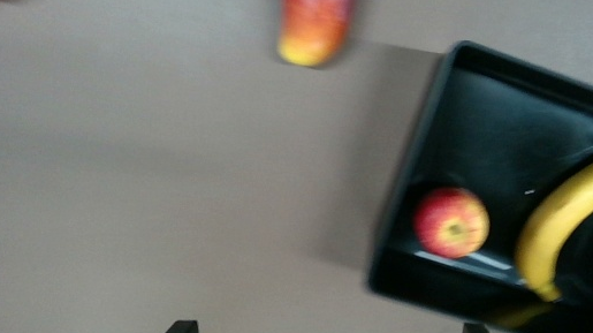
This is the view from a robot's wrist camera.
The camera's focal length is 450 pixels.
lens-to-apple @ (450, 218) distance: 17.3 in
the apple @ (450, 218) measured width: 3.0 in
